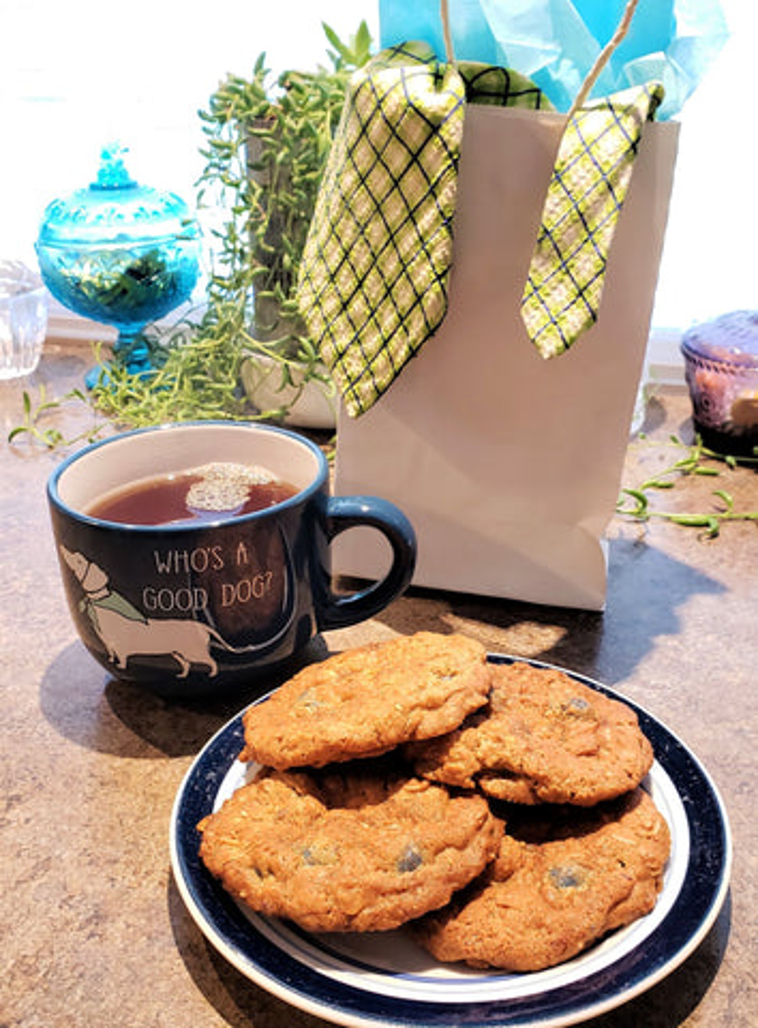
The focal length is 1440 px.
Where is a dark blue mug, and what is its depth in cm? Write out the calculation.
Location: (210, 564)
Endpoints: (61, 560), (412, 560)
Apparent span = 412 - 61 = 351 px
True span ≈ 13.9 cm
Distance from the camera = focal length * true span / apparent span = 1440 * 13.9 / 351 = 57.0 cm
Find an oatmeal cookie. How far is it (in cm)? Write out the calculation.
Location: (347, 847)
Endpoints: (202, 847), (497, 844)
Apparent span = sqrt((497 - 202)^2 + (847 - 844)^2) = 295 px
True span ≈ 9.9 cm
Distance from the camera = focal length * true span / apparent span = 1440 * 9.9 / 295 = 48.3 cm
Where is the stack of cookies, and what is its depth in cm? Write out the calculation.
Location: (444, 804)
Endpoints: (243, 787), (666, 829)
Apparent span = sqrt((666 - 243)^2 + (829 - 787)^2) = 425 px
True span ≈ 14.8 cm
Distance from the camera = focal length * true span / apparent span = 1440 * 14.8 / 425 = 50.1 cm
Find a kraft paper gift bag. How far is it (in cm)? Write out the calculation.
Location: (502, 397)
Endpoints: (467, 590), (562, 118)
Apparent span = sqrt((562 - 467)^2 + (590 - 118)^2) = 481 px
True span ≈ 21.7 cm
Distance from the camera = focal length * true span / apparent span = 1440 * 21.7 / 481 = 65.0 cm
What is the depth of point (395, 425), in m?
0.66
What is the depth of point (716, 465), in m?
0.86
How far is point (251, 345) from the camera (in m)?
0.85
